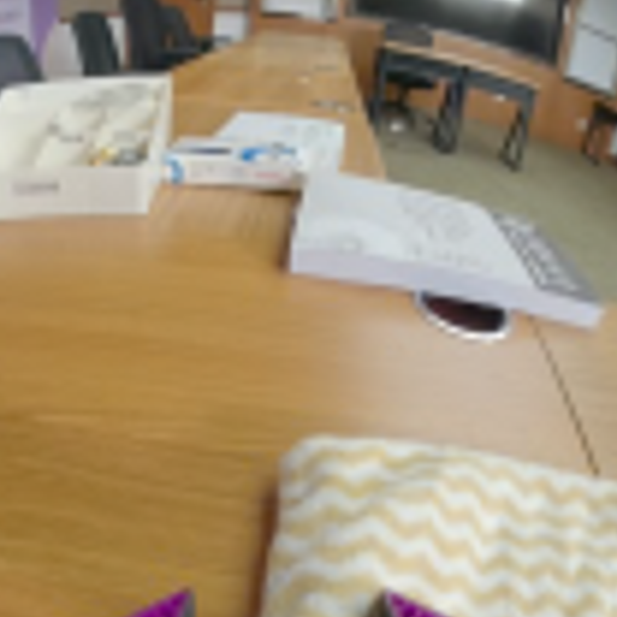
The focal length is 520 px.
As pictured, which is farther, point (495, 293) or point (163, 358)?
point (495, 293)

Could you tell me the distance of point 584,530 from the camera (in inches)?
8.60

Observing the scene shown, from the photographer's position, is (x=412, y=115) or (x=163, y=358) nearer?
(x=163, y=358)

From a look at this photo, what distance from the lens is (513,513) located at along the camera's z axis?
0.22m

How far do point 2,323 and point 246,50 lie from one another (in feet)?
6.08

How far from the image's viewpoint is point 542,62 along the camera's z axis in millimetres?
4871

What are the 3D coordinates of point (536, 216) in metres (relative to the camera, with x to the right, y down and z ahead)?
(1.423, -0.626, 3.024)

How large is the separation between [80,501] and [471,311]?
32.5 centimetres

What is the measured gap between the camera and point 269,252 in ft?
1.50

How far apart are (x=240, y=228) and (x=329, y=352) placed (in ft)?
0.63

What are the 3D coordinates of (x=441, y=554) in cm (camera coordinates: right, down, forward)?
(5.6, 9.9, 19.1)

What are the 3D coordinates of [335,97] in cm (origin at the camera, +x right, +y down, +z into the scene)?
(6.3, -48.9, 112.6)

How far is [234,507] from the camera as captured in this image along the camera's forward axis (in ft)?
0.79

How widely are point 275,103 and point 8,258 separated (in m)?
0.72

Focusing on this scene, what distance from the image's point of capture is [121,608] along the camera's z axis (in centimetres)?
18.6

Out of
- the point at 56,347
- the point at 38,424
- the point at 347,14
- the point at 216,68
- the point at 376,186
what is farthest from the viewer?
the point at 347,14

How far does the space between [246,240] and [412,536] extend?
0.33 metres

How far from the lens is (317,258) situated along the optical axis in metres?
0.42

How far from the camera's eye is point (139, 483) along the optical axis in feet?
0.80

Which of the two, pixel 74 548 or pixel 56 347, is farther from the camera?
pixel 56 347

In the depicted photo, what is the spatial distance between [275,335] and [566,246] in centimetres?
281.9

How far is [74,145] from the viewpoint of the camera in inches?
19.08

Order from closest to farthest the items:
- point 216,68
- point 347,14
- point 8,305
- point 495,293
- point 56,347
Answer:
point 56,347 < point 8,305 < point 495,293 < point 216,68 < point 347,14
